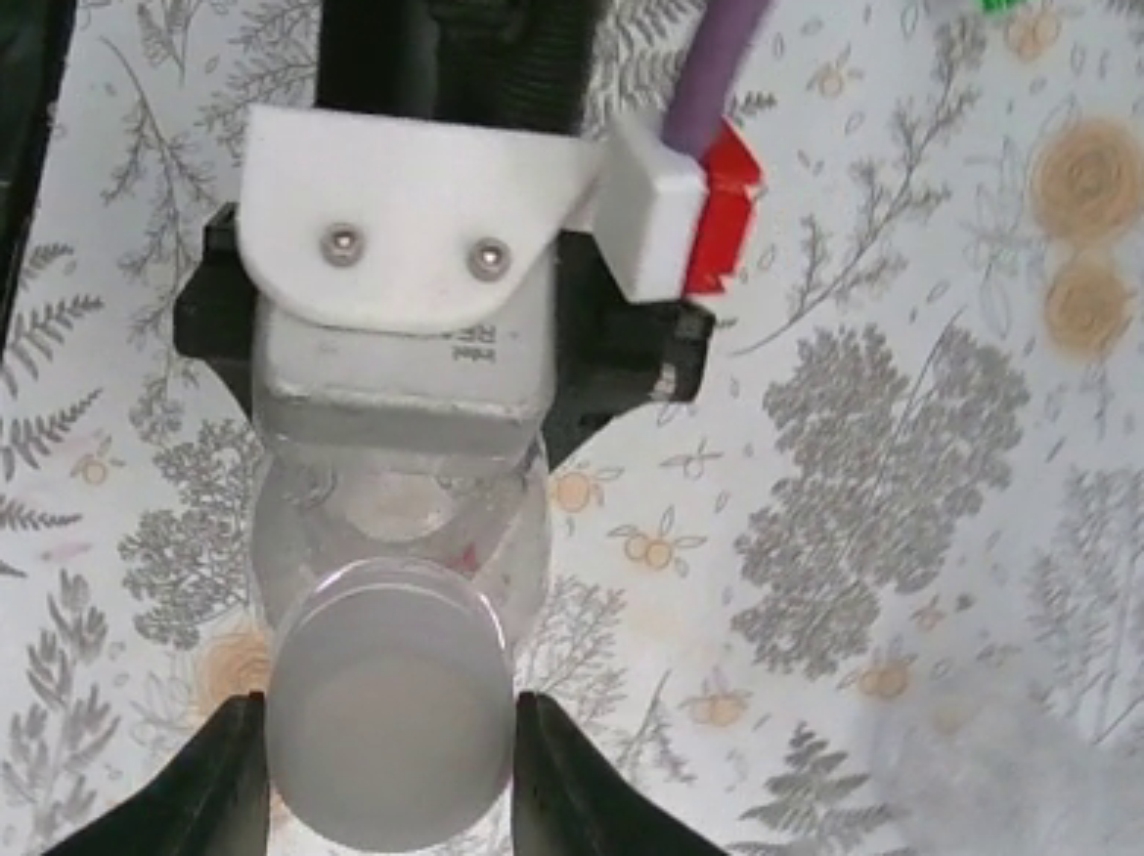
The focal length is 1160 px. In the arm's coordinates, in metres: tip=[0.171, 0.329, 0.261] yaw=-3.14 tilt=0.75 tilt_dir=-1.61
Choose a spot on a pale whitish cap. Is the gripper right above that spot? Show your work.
Pale whitish cap: at (394, 678)
Going straight down, the gripper lands at: (395, 718)
Gap right in the image ≈ 0.000 m
Gap up in the image ≈ 0.006 m
Image right, in the arm's axes = (cos(yaw), sin(yaw)) = (cos(-3.14), sin(-3.14)) = (-1.000, -0.002)
Image up, in the arm's axes = (-sin(yaw), cos(yaw)) = (0.002, -1.000)
Move = gap right × image right + gap up × image up = 0.000 × (-1.000, -0.002) + 0.006 × (0.002, -1.000) = (0.000, -0.006) m
Target = tip + move = (0.171, 0.329) + (0.000, -0.006) = (0.171, 0.323) m
Distance to move = √(0.000² + (-0.006)²) = 0.006 m
Lined up (within 0.02 m)? 0.006 < 0.02, so yes
